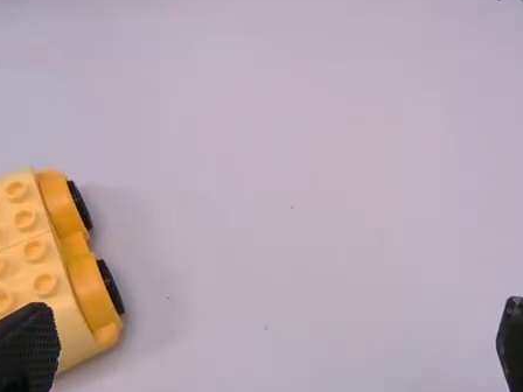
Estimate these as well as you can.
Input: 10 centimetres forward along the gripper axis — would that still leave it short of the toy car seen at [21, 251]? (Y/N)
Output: N
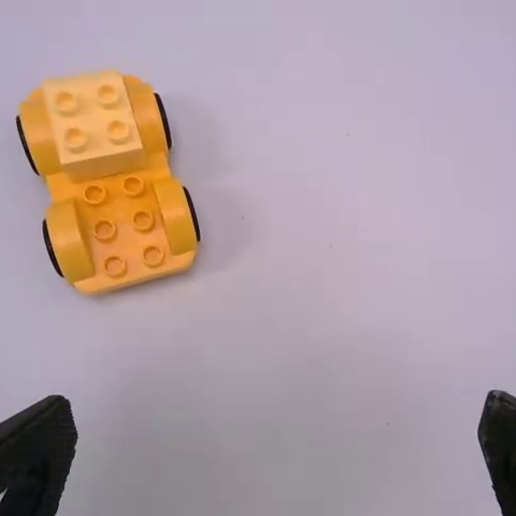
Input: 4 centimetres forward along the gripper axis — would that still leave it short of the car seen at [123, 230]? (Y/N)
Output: Y
